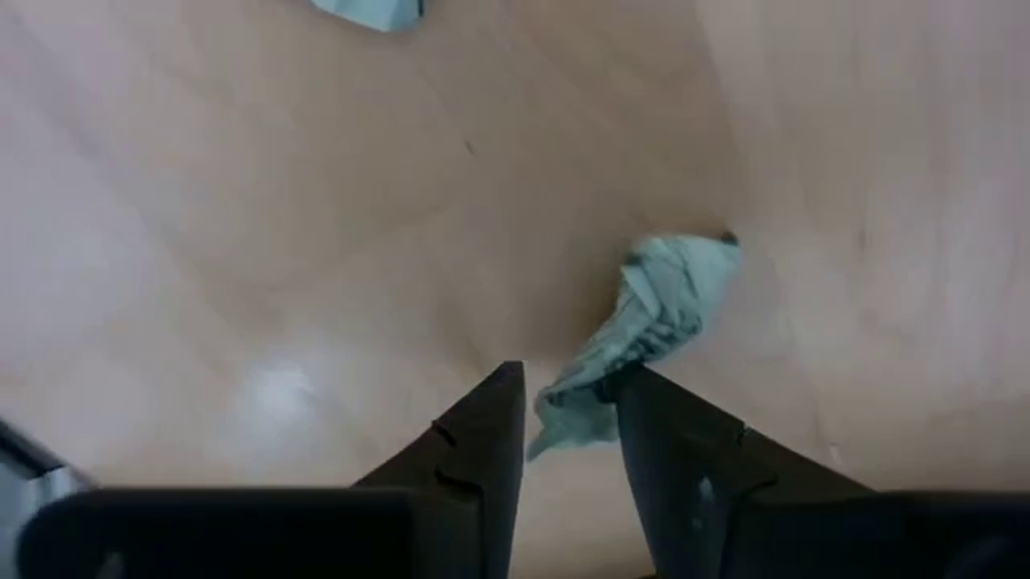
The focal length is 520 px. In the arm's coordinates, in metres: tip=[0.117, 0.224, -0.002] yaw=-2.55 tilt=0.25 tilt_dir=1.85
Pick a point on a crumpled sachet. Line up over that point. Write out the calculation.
Crumpled sachet: at (646, 328)
Spot straight below the gripper: (568, 381)
Gap right in the picture ~ 0.015 m
Gap up in the picture ~ 0.013 m
Picture right, in the arm's axes = (cos(yaw), sin(yaw)) = (cos(-2.55), sin(-2.55)) = (-0.830, -0.558)
Picture up, in the arm's axes = (-sin(yaw), cos(yaw)) = (0.558, -0.830)
Move = gap right * picture right + gap up * picture up = 0.015 * (-0.830, -0.558) + 0.013 * (0.558, -0.830) = (-0.005, -0.019) m
Goal = tip + move = (0.117, 0.224) + (-0.005, -0.019) = (0.112, 0.205) m
Length of the move = sqrt((-0.005)**2 + (-0.019)**2) = 0.01965 m
Lined up before the move (within 0.02 m)? 0.01965 < 0.02, so yes
